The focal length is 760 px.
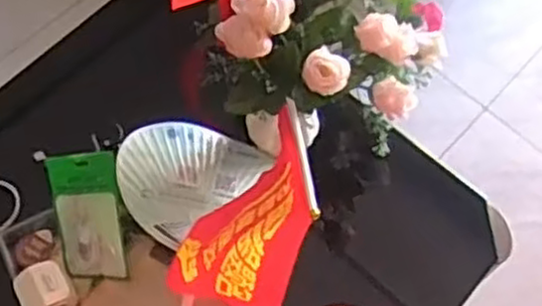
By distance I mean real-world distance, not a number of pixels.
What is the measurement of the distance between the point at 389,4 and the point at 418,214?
0.391 meters

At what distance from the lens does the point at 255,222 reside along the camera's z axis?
768 millimetres

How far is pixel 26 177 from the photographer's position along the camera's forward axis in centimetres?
104.5

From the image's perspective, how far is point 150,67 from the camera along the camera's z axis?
2.021m

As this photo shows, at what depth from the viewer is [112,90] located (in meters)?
2.034

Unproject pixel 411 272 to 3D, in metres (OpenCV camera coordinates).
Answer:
(0.232, 0.197, 1.249)

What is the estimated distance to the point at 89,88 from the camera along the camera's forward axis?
6.661 feet

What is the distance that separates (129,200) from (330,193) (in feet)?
1.462

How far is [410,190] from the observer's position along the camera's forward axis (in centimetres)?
121.0

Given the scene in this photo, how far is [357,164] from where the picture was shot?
125.7 centimetres

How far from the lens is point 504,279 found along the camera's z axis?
55.30 inches

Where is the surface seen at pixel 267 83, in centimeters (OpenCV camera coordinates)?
(-0.4, -8.6, 93.7)

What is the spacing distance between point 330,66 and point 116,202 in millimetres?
319

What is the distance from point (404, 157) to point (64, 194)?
1.751 feet

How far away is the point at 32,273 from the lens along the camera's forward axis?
0.881 meters

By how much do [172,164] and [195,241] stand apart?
0.136 m

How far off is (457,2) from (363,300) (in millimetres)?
815

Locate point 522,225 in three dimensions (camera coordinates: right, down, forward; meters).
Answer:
(0.552, 0.157, 1.652)
